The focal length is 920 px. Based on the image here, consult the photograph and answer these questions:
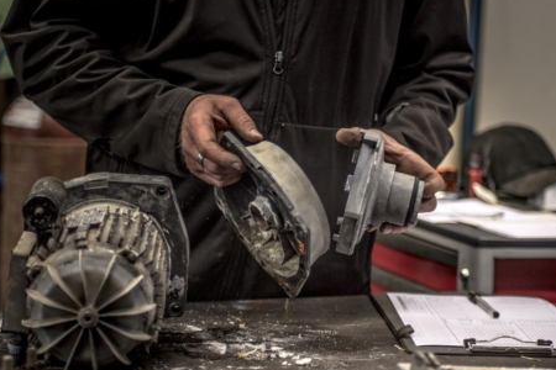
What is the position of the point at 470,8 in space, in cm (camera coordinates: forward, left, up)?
(319, -68, 62)

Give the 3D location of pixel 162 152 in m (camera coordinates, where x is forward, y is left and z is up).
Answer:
(1.33, 0.17, 0.05)

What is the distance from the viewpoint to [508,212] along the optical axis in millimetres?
2352

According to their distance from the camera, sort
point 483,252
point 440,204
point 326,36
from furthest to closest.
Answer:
point 440,204 → point 483,252 → point 326,36

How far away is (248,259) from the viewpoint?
149 centimetres

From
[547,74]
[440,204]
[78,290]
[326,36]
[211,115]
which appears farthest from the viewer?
[547,74]

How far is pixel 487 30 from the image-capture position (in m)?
3.19

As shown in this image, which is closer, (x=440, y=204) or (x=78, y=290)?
(x=78, y=290)

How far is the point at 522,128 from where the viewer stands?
2699 millimetres

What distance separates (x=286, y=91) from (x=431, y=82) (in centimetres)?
29

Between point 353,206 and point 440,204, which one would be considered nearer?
point 353,206

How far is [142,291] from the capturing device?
1075mm

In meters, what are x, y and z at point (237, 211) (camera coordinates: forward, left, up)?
(1.28, 0.06, -0.04)

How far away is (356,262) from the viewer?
158cm

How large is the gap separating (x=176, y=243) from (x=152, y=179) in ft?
0.30

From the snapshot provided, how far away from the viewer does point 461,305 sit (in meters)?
1.47

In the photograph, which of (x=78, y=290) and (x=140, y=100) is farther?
(x=140, y=100)

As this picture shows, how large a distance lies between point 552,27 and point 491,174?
0.92 meters

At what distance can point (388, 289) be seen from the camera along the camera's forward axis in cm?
231

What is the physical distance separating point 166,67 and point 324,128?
0.27 meters

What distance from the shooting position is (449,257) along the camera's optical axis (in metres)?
2.08

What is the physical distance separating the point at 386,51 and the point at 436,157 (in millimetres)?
200

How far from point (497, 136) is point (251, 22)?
1.41 m
